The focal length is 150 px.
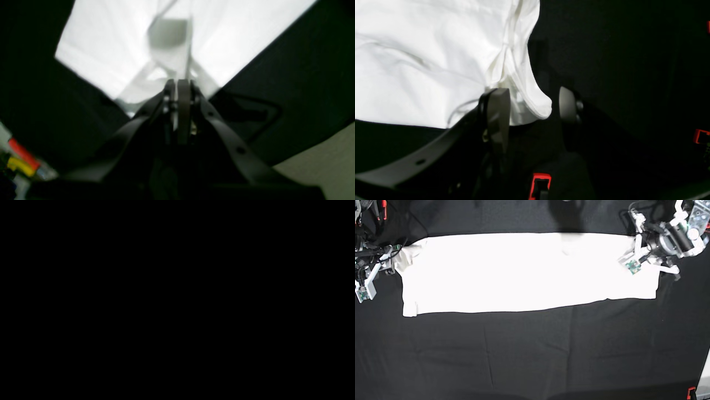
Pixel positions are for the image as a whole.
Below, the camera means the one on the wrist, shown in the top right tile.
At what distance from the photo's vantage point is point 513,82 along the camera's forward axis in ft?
0.543

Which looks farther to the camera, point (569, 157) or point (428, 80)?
point (569, 157)

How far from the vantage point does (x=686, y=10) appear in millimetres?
288

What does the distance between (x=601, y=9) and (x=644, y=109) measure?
0.193 meters

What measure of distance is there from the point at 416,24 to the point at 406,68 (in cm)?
5.2

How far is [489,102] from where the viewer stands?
0.265ft

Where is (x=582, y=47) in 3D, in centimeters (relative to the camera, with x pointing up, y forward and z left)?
(8.1, 23.6, -7.7)

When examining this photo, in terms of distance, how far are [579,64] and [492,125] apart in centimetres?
19.4

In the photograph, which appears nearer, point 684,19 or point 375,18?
point 375,18

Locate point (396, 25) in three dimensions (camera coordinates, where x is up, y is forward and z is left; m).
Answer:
(0.084, 0.170, 0.155)

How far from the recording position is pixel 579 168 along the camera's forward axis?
24.8cm

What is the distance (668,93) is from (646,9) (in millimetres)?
162

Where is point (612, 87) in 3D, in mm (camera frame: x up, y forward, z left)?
(21, 256, -135)

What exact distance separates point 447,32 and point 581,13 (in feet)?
0.624

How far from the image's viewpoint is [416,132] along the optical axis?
185 millimetres

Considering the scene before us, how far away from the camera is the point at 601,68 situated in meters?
0.248

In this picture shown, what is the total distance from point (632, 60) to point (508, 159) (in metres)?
0.262

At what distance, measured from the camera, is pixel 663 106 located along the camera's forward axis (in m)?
0.290

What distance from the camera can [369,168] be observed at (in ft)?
0.577

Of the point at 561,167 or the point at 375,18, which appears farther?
the point at 561,167

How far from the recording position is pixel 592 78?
0.245 metres
